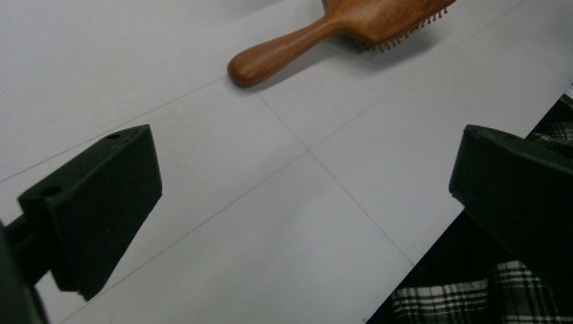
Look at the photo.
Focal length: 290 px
1. How wide is the handle where the fingers would close on it (cm)? Reply in plain English.
2.3 centimetres wide.
2. How much distance separates the camera from the hairbrush (cm)? Reply in plain English.
Roughly 24.7 centimetres.
